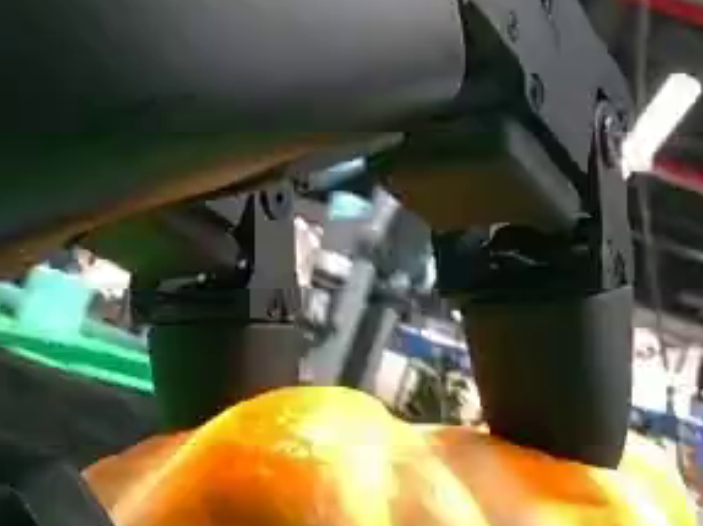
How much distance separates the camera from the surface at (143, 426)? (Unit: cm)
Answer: 100.8
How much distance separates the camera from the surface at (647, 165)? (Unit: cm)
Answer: 579.5
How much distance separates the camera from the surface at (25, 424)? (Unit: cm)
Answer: 102.2
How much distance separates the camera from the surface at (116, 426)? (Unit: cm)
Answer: 101.1
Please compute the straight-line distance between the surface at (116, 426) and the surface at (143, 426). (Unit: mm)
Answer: 28
